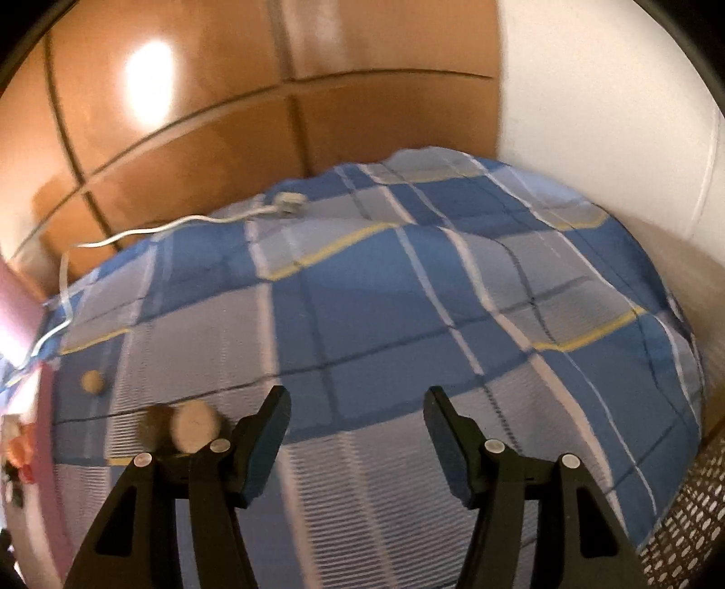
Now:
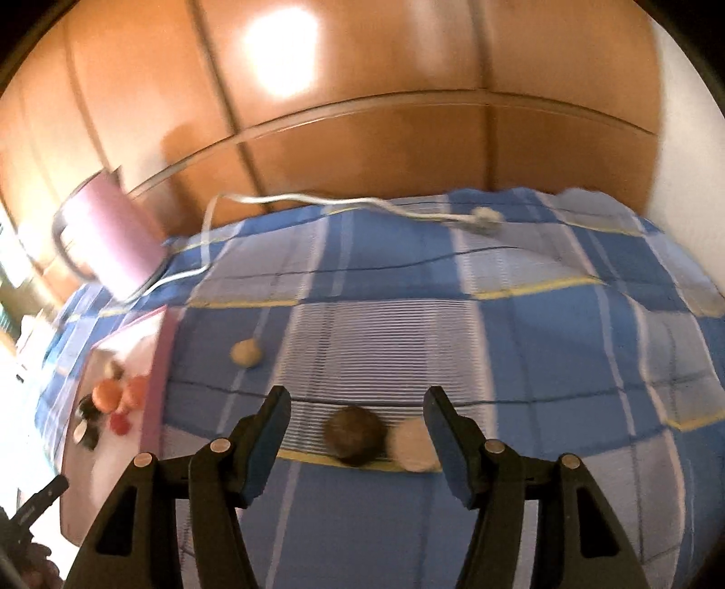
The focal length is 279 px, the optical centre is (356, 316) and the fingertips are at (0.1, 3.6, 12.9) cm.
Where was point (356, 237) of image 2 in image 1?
[174, 255]
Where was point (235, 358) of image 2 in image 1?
[86, 389]
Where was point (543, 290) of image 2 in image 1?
[335, 251]
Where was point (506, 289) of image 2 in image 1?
[297, 261]
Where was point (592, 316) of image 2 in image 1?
[396, 259]
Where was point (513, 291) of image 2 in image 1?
[304, 261]
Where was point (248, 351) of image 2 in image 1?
[93, 380]
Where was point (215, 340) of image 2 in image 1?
[77, 379]
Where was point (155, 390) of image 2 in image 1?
[43, 436]
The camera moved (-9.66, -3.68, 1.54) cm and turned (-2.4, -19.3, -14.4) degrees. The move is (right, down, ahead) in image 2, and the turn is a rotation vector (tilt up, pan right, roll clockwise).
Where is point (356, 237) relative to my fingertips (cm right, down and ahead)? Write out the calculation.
In image 1: (174, 255)
Lens distortion: too large to triangulate
Depth by eye ≈ 33.7 cm
Right of the camera ≈ 0.0 cm
Down from the camera ≈ -9.8 cm
From the fingertips = (right, down, depth) - fingertips = (0.0, -9.8, 33.7) - (0.1, 3.6, 12.9) = (-0.1, -13.4, 20.8) cm
Would closing now pinch that exact spot? no
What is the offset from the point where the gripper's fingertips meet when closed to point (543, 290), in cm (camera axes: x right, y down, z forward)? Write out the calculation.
In image 1: (335, 251)
Lens distortion: too large to triangulate
Depth by eye ≈ 21.7 cm
Right of the camera ≈ 17.5 cm
Down from the camera ≈ -2.4 cm
From the fingertips = (right, down, depth) - fingertips = (17.5, -2.4, 21.7) - (0.1, 3.6, 12.9) = (17.4, -6.0, 8.8) cm
Would closing now pinch that exact spot? no
